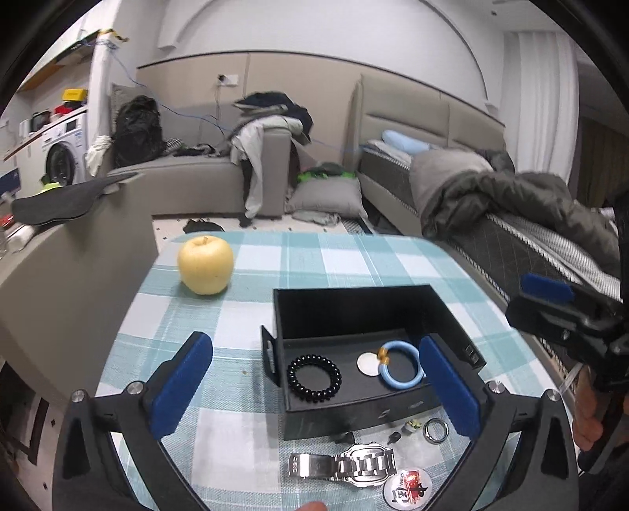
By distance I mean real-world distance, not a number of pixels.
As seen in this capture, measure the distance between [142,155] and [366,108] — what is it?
1.59 meters

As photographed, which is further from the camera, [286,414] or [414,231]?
[414,231]

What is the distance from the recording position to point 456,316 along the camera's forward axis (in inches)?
12.61

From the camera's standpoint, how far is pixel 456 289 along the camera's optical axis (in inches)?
15.01

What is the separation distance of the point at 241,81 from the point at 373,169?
1.23 metres

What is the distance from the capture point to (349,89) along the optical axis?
151.9 cm

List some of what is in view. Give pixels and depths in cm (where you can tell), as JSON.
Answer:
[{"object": "checked tablecloth", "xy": [346, 256], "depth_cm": 42.7}, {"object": "white disc", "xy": [368, 361], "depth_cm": 24.0}, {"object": "black bead bracelet", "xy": [313, 377]}]

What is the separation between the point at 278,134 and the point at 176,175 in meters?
0.59

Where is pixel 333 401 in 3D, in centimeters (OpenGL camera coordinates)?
(1.8, -12.3, -20.0)

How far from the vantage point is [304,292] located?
0.728ft

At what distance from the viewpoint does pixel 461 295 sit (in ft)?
1.21

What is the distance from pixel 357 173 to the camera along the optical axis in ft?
5.60

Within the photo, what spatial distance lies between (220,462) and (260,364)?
11.1 centimetres

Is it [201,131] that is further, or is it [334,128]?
[334,128]

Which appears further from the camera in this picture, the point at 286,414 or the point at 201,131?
the point at 201,131

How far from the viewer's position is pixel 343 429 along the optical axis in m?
0.16

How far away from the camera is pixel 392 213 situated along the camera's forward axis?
1.22 metres

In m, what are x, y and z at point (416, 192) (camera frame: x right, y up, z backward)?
(0.407, 0.300, -0.864)
